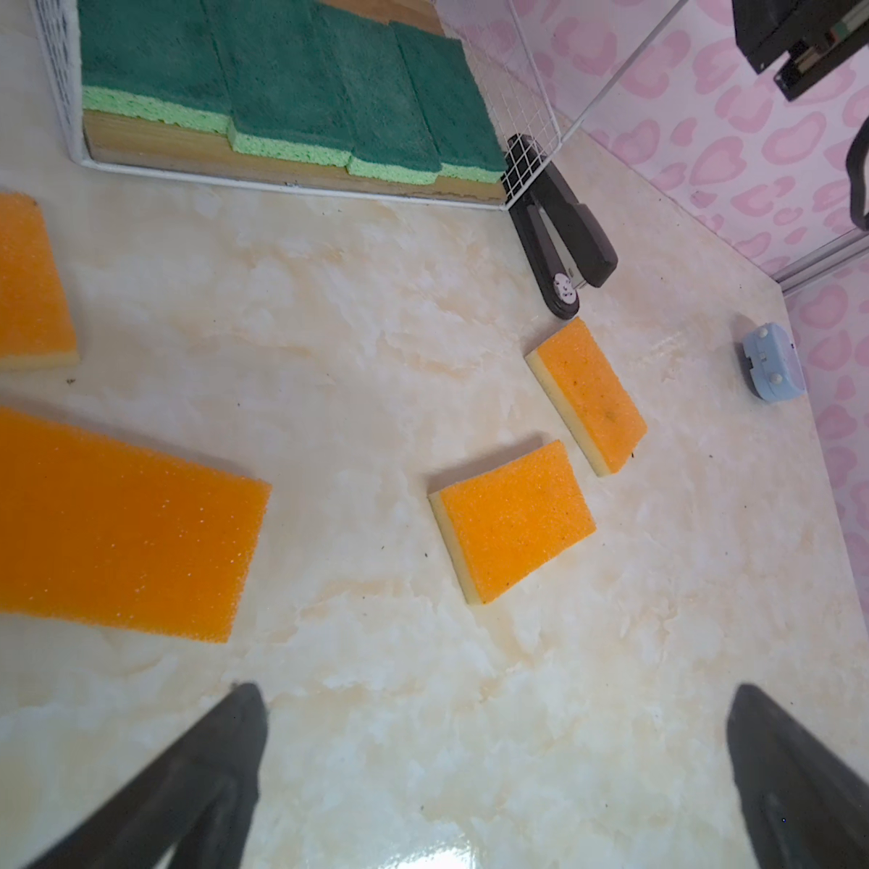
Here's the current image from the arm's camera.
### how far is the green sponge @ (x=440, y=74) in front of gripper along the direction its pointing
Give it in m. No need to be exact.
It's 0.40 metres.

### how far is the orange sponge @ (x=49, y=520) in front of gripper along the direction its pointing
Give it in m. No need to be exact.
It's 0.10 metres.

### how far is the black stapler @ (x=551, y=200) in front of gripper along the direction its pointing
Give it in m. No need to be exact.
It's 0.39 metres.

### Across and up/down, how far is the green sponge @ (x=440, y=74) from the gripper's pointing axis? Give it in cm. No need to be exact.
The sideways and vertical offset from the gripper's axis to the green sponge @ (x=440, y=74) is 3 centimetres to the left and 15 centimetres up.

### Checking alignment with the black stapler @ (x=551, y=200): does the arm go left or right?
Right, judging by the image.

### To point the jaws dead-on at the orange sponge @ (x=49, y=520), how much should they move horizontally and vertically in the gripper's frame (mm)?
Move 169 millimetres to the left and 24 millimetres down.

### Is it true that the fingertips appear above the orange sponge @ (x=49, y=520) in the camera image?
No.

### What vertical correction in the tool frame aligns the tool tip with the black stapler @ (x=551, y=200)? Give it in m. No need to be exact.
In the gripper frame, the vertical correction needed to align with the black stapler @ (x=551, y=200) is 0.07 metres up.

